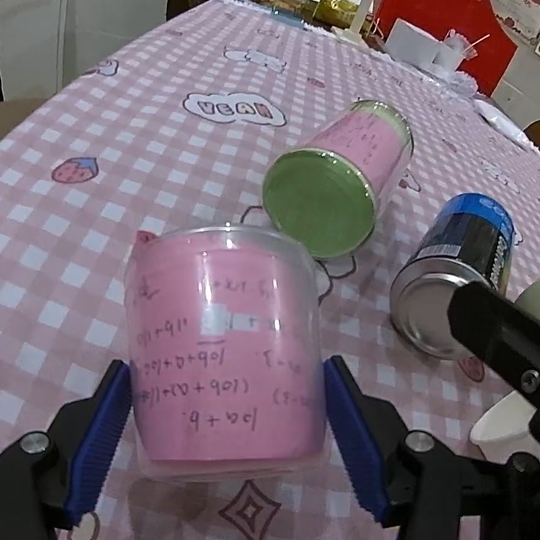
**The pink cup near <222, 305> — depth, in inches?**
3.9 in

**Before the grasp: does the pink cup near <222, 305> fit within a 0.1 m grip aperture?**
Yes

